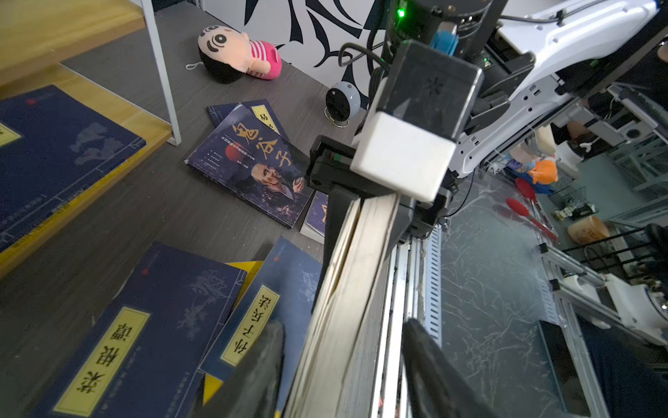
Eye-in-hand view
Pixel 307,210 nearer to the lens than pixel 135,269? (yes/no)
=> no
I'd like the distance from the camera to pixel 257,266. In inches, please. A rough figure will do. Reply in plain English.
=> The camera is 14 inches from pixel 257,266.
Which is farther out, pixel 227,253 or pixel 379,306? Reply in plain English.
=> Pixel 379,306.
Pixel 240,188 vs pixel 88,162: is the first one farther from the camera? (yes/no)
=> yes
